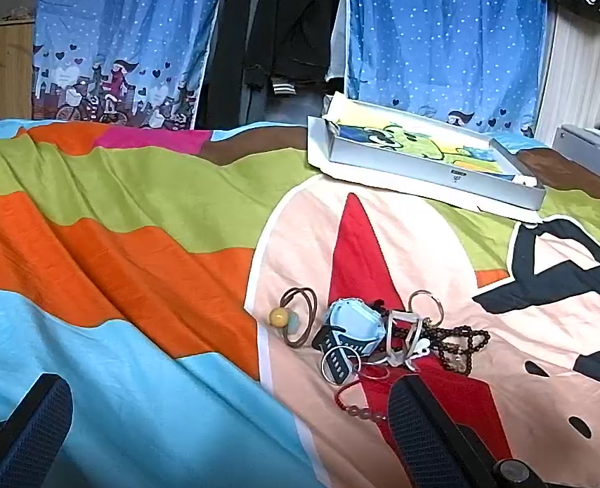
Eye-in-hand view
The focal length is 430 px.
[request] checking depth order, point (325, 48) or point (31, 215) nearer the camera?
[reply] point (31, 215)
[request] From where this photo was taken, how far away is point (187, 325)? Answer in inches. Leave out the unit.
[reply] 12.3
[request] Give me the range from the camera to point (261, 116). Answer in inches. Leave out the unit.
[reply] 54.3
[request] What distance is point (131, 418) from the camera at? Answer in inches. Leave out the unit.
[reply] 9.4
